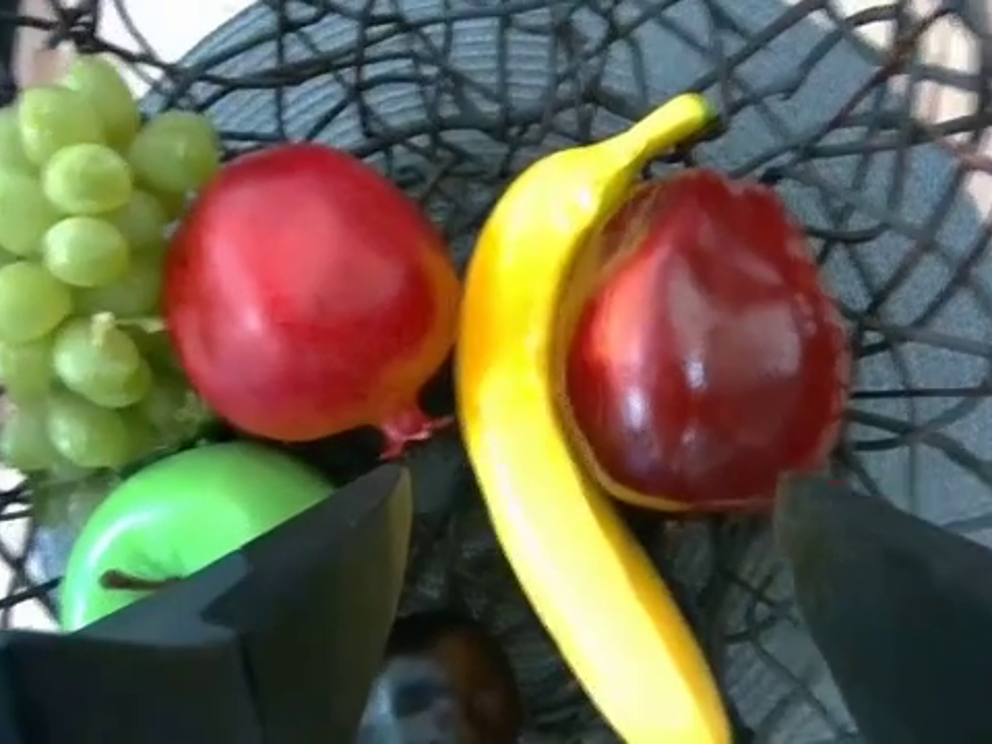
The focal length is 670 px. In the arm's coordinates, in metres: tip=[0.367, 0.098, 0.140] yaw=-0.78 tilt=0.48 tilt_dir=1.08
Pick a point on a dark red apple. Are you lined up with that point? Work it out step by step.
Dark red apple: at (705, 354)
Where the gripper would land: (611, 481)
Offset right in the picture ≈ 0.022 m
Offset up in the picture ≈ 0.029 m
Picture right, in the arm's axes = (cos(yaw), sin(yaw)) = (cos(-0.78), sin(-0.78)) = (0.711, -0.703)
Picture up, in the arm's axes = (-sin(yaw), cos(yaw)) = (0.703, 0.711)
Move = offset right * picture right + offset up * picture up = 0.022 * (0.711, -0.703) + 0.029 * (0.703, 0.711) = (0.036, 0.005) m
Goal = tip + move = (0.367, 0.098) + (0.036, 0.005) = (0.403, 0.103) m
Distance to move = sqrt(0.036^2 + 0.005^2) = 0.036 m
Lined up (within 0.02 m)? 0.036 >= 0.02, so no
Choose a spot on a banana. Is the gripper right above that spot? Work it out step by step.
Banana: at (585, 575)
Where the gripper would land: (611, 481)
Offset right in the picture ≈ -0.008 m
Offset up in the picture ≈ -0.026 m
Picture right, in the arm's axes = (cos(yaw), sin(yaw)) = (cos(-0.78), sin(-0.78)) = (0.711, -0.703)
Picture up, in the arm's axes = (-sin(yaw), cos(yaw)) = (0.703, 0.711)
Move = offset right * picture right + offset up * picture up = -0.008 * (0.711, -0.703) + (-0.026) * (0.703, 0.711) = (-0.024, -0.013) m
Goal = tip + move = (0.367, 0.098) + (-0.024, -0.013) = (0.343, 0.085) m
Distance to move = sqrt((-0.024)^2 + (-0.013)^2) = 0.027 m
Lined up (within 0.02 m)? 0.027 >= 0.02, so no
